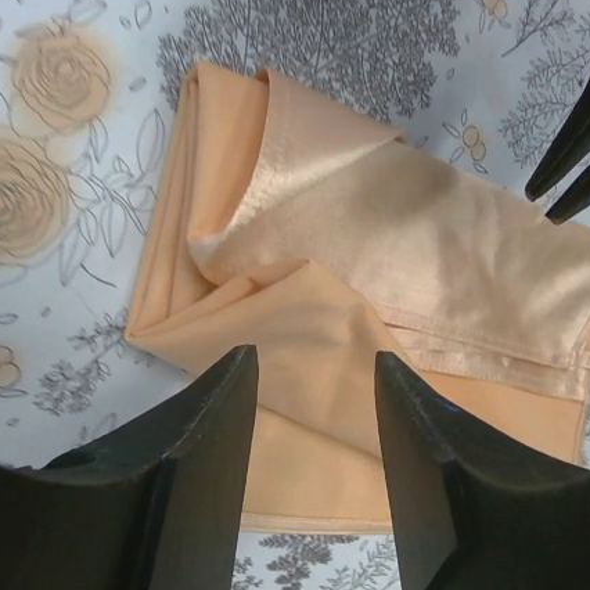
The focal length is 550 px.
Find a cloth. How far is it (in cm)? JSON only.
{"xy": [316, 241], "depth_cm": 20.2}
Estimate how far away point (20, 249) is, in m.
0.165
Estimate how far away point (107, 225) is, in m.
0.176
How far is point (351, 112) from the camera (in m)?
0.195
